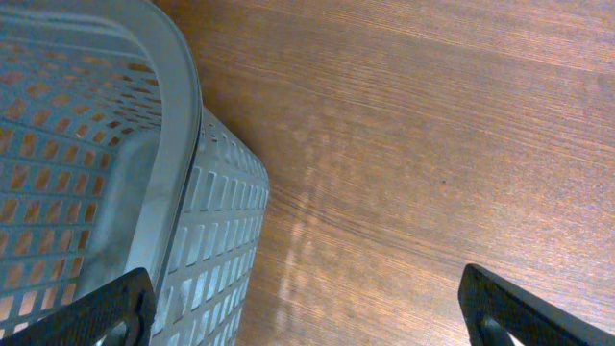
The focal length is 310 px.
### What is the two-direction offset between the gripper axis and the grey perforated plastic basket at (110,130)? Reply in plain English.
You'd move 10.3 in to the left and 2.2 in down.

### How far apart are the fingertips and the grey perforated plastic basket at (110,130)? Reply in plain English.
Roughly 16.4 in.

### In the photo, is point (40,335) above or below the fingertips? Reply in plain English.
Point (40,335) appears below the fingertips in the photo.

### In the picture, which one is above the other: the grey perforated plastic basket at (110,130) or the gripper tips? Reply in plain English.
The grey perforated plastic basket at (110,130) appears above the gripper tips in the picture.

